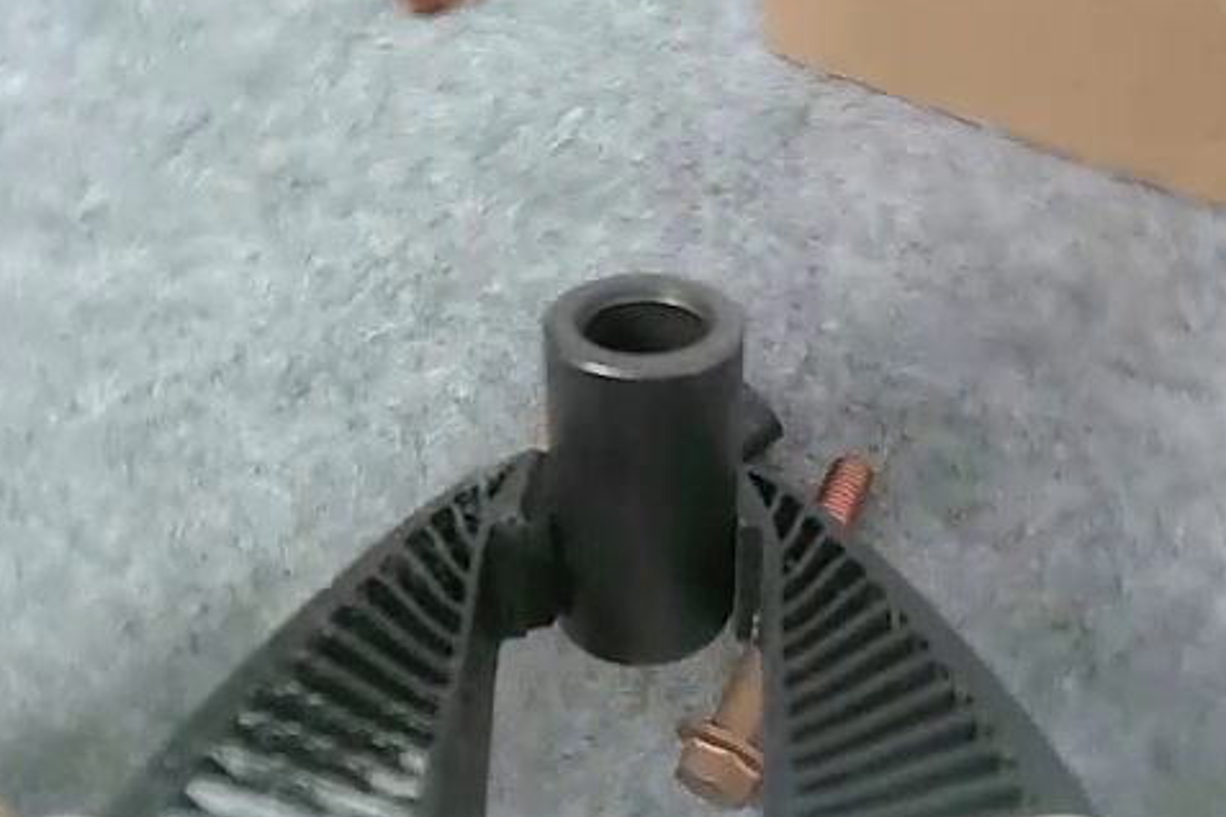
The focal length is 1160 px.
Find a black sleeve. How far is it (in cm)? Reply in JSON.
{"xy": [643, 417], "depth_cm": 11.3}
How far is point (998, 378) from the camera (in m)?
0.264
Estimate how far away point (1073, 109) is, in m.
0.281
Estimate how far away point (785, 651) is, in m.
0.101
